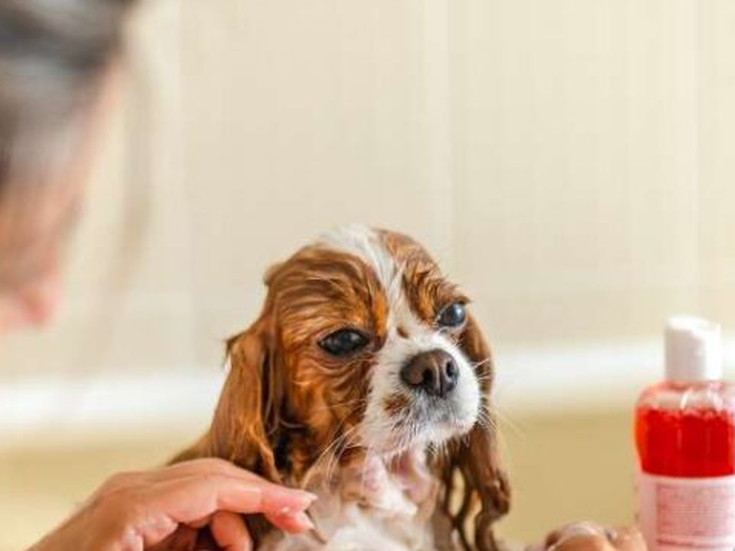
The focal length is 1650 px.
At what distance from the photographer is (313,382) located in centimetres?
83

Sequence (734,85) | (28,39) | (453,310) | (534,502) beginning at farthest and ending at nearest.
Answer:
(734,85) > (534,502) > (453,310) > (28,39)

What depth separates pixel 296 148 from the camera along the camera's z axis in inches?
62.6

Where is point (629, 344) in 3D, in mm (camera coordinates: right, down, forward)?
(263, 70, 1692)

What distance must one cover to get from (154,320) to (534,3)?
1.59ft

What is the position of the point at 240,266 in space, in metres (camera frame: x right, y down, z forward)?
(-0.12, -0.01, 1.59)

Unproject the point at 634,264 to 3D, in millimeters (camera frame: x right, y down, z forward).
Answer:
(270, -10, 1709)

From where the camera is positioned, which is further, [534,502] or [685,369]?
[534,502]

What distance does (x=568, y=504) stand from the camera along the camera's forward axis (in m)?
1.47

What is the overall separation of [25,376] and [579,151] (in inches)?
23.4

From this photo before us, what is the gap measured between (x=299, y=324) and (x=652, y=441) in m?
0.22

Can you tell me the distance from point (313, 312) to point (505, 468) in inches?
5.9

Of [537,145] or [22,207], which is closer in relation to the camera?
[22,207]

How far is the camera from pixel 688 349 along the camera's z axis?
0.93 meters

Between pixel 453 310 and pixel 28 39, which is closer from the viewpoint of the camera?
pixel 28 39

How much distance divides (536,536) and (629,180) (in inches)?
17.9

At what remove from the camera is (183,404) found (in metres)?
1.55

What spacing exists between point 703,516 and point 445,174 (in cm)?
78

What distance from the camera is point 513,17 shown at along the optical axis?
5.39ft

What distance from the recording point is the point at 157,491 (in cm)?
81

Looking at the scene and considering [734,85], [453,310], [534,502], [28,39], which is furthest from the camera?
[734,85]

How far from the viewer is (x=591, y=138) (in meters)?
1.68

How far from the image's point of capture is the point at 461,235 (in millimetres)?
1653
